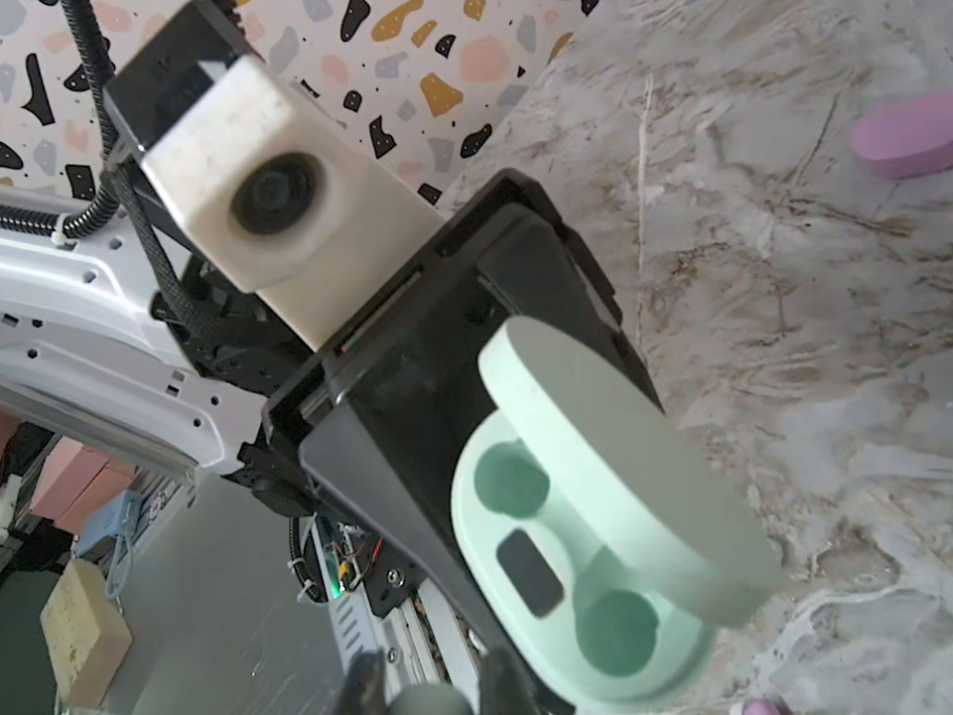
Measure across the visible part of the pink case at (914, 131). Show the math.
Real size ≈ 4.5 cm
Opposite edges: (907, 98), (924, 175)
Size in the image = √((924 − 907)² + (175 − 98)²) = 79 px
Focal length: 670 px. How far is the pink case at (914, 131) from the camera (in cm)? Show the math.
Distance from the camera = focal length × real size / size in the image = 670 × 4.5 / 79 = 38.2 cm
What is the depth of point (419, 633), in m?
0.493
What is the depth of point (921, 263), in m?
0.372
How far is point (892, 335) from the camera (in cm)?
36.5
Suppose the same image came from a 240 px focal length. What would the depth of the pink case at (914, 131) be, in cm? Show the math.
Distance from the camera = focal length × real size / size in the image = 240 × 4.5 / 79 = 13.7 cm
